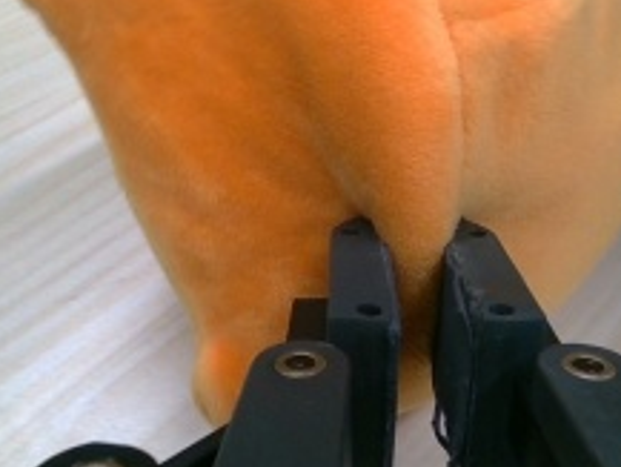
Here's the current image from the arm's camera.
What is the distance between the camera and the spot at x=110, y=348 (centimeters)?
Approximately 16.3 centimeters
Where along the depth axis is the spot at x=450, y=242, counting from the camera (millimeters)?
Approximately 95 millimeters
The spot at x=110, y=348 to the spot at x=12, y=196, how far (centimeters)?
Approximately 6.4 centimeters
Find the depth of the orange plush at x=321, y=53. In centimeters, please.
Approximately 10.1 centimeters
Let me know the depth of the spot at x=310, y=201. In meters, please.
Approximately 0.101 meters
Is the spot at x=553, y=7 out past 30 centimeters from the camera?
Nope
